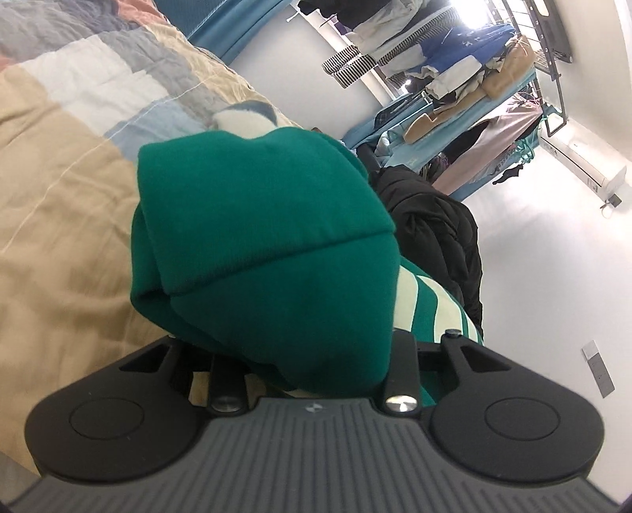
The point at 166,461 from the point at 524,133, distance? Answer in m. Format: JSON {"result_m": 1.94}
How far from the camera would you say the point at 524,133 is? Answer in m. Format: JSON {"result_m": 1.34}
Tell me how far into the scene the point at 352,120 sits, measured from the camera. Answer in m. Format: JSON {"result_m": 2.35}
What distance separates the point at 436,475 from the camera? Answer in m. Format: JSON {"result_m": 0.04}
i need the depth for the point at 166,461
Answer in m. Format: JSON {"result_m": 0.04}
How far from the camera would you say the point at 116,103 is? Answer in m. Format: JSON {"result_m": 0.22}
